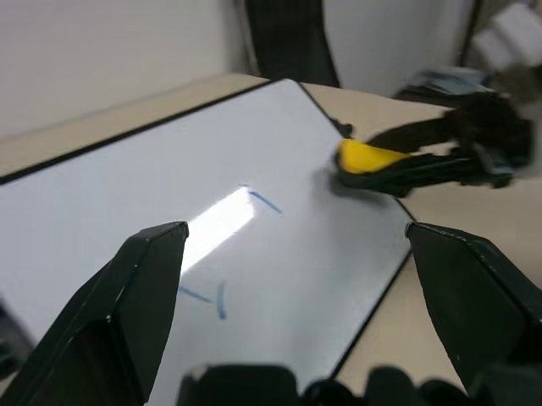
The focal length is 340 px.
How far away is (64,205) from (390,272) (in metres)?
0.229

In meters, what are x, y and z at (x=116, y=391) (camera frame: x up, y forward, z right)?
(-0.036, 0.064, -0.030)

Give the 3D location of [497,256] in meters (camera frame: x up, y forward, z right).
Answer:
(-0.011, 0.072, 0.049)

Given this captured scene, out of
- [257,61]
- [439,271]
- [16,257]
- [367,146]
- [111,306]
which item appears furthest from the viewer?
[257,61]

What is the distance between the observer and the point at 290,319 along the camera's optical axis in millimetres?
208

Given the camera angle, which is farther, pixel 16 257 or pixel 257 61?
pixel 257 61

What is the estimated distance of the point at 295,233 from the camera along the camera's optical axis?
0.240m

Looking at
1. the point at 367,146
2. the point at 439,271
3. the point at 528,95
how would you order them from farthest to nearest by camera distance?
the point at 367,146
the point at 528,95
the point at 439,271

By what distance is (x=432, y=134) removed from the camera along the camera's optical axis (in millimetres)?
255

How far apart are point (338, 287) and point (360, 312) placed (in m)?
0.023

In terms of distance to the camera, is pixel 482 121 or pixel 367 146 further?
pixel 367 146

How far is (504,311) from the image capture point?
0.209 feet

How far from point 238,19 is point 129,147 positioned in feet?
2.512

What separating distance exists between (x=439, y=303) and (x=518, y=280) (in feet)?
0.077

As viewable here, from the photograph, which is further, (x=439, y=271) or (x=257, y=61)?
(x=257, y=61)

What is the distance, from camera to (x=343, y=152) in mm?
250

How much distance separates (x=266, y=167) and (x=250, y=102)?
6.6cm

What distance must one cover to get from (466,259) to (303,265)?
16.0 cm

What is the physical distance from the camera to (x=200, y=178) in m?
0.224

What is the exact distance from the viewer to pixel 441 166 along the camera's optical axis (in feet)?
0.738

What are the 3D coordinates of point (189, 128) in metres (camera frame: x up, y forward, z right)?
(0.056, 0.240, -0.058)

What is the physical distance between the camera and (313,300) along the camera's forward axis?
221 millimetres

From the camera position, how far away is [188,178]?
0.723ft
